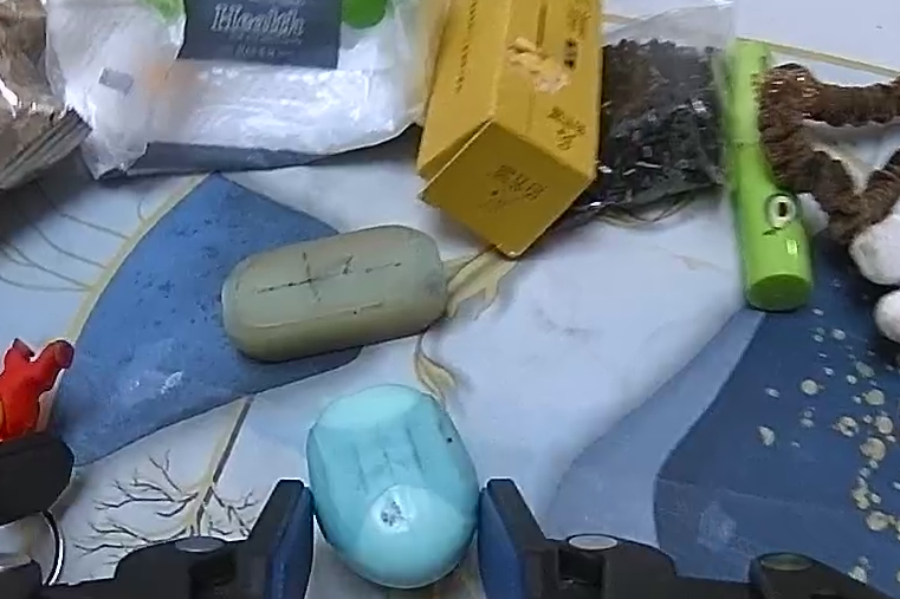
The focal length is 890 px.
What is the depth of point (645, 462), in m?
0.187
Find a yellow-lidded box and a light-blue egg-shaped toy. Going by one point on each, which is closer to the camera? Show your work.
Yellow-lidded box: at (510, 130), depth: about 19.1 cm
Light-blue egg-shaped toy: at (392, 471), depth: about 14.2 cm
Compare the depths: 14.2 < 19.1
Closer to the camera: light-blue egg-shaped toy
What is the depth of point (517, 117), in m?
0.192
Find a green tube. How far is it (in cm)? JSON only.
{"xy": [772, 242], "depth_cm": 19.6}
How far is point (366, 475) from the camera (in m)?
0.142
